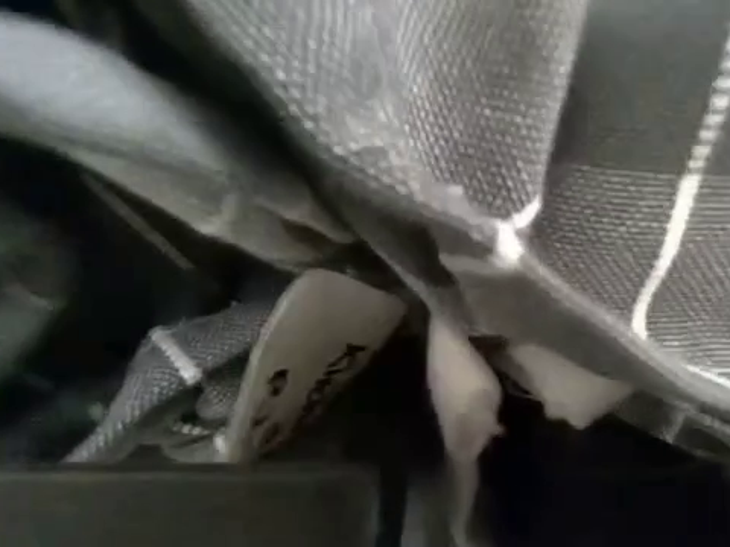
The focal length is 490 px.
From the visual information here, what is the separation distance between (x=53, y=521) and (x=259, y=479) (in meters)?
0.016

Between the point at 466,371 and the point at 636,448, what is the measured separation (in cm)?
2.4

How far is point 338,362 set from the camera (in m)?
0.076

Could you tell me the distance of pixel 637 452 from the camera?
0.191ft

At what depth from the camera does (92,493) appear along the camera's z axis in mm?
38

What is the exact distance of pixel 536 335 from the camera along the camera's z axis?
2.67 inches

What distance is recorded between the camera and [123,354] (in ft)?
0.375

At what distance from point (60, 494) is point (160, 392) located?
0.163 ft

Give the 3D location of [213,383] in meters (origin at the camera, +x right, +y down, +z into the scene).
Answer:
(-0.025, 0.018, 0.085)

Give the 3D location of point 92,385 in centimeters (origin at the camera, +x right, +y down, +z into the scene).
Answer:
(-6.1, 2.5, 11.5)

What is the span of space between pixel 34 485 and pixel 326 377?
0.041 m

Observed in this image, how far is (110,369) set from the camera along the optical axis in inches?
4.52

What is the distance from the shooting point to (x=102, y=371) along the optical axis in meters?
0.115

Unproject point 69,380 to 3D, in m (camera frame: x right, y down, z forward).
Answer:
(-0.066, 0.024, 0.115)

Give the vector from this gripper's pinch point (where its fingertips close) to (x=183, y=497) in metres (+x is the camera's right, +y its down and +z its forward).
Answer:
(-0.032, -0.002, -0.071)

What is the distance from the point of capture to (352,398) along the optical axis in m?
0.078

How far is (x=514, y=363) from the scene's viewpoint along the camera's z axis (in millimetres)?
72

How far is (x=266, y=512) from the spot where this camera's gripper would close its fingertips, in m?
0.075
